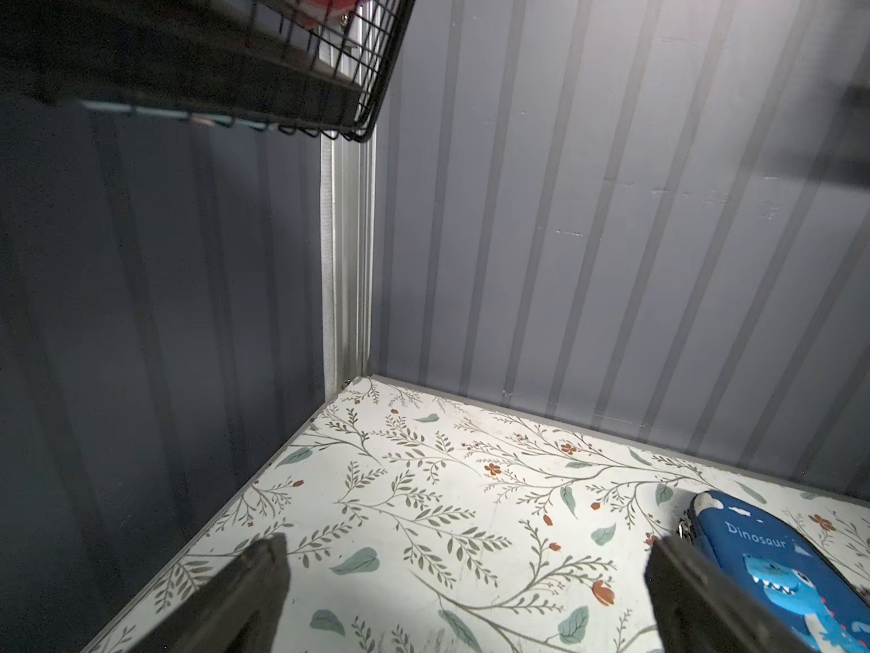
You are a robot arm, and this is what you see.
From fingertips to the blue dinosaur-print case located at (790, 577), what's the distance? 28.7 centimeters
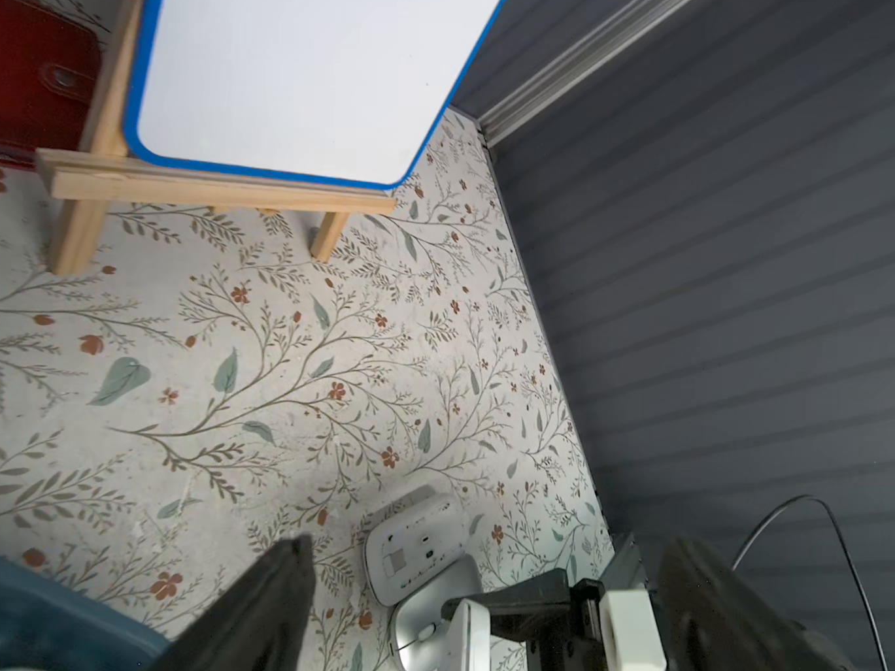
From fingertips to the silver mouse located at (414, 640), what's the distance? 31.3 centimeters
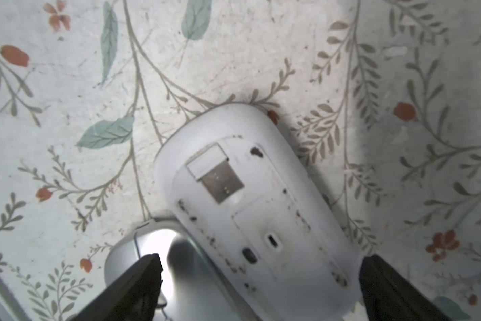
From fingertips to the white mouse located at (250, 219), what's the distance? 2.1 centimeters
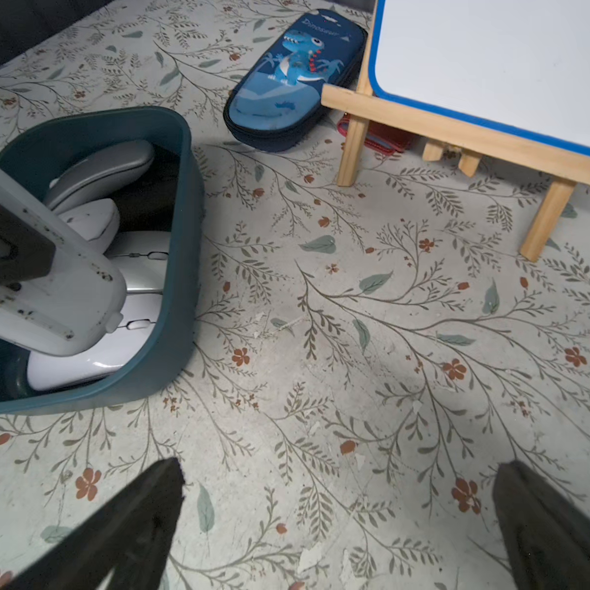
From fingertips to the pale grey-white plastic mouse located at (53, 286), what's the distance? 16.2 centimeters
